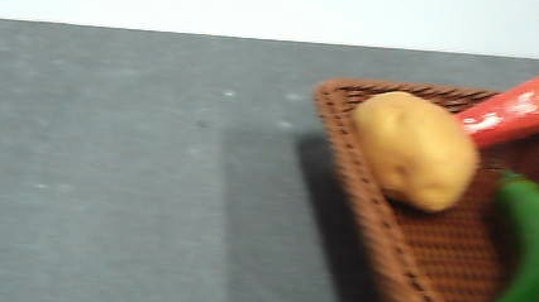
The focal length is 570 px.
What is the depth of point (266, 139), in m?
0.486
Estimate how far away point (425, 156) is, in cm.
35.6
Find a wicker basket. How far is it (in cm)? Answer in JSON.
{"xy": [384, 287], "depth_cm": 25.2}
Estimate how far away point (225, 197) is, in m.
0.406
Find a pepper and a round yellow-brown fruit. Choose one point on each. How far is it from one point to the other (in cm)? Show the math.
Pepper: at (532, 252), depth ≈ 31.7 cm
Round yellow-brown fruit: at (420, 148), depth ≈ 35.7 cm
Offset in the image plane ≈ 7.7 cm
Depth offset = 35.7 - 31.7 = 4.0 cm
Distance = sqrt(offset in the image plane^2 + depth offset^2) = sqrt(7.7^2 + 4.0^2) = 8.7 cm
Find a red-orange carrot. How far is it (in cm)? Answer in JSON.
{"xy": [521, 109], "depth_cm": 40.8}
